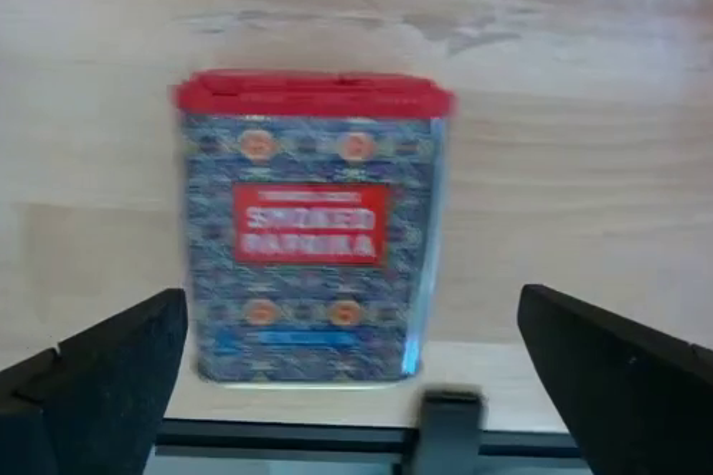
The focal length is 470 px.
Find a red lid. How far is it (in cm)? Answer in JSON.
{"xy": [223, 92], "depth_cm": 10.3}
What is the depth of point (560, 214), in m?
0.16
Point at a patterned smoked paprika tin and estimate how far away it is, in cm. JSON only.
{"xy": [314, 145], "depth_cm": 10.6}
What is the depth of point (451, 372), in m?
0.18
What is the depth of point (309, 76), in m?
0.14
